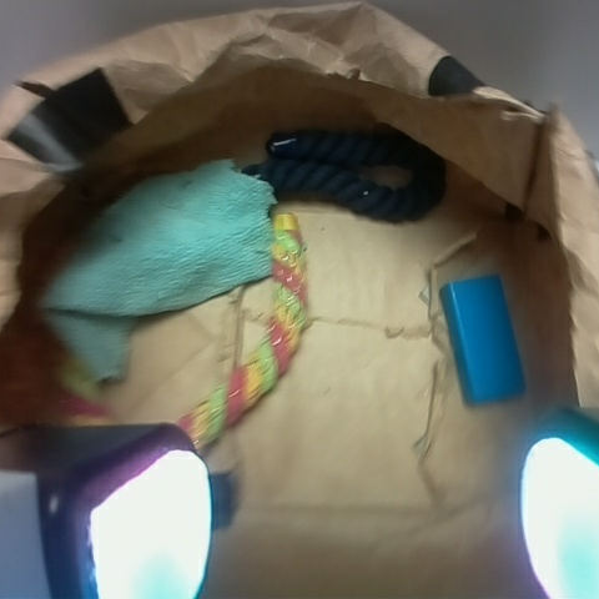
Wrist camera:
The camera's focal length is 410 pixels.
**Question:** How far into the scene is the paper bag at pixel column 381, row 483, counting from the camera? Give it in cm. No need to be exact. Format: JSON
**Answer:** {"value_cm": 21}

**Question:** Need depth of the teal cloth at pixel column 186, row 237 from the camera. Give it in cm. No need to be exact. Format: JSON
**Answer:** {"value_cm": 20}

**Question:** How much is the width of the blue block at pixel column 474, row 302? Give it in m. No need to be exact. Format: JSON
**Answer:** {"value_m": 0.03}

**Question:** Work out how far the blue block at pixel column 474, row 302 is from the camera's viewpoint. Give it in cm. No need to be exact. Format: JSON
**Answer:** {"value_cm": 21}

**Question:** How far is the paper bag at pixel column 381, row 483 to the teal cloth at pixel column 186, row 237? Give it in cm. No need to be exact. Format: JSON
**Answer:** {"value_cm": 15}

